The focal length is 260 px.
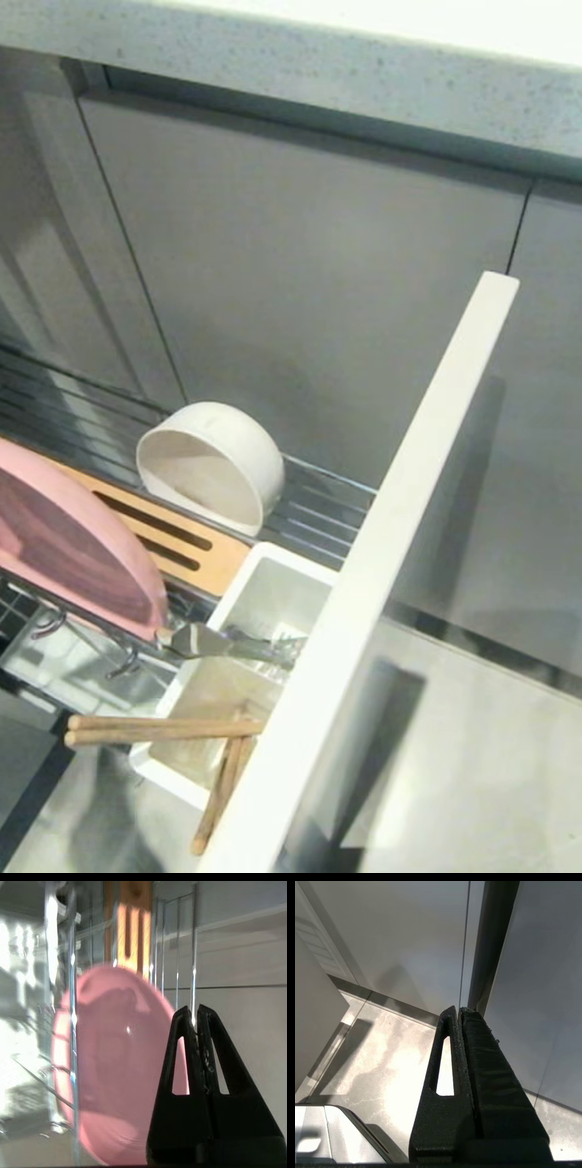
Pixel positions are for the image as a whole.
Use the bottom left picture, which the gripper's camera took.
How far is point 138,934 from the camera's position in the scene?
33.3 centimetres

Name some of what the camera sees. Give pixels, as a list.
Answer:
- pink plate (113, 1060)

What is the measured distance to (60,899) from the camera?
35.5 cm

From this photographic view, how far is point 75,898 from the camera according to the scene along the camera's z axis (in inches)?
14.21

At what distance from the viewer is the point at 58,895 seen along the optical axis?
1.167 feet

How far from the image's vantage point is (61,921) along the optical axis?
1.172 feet
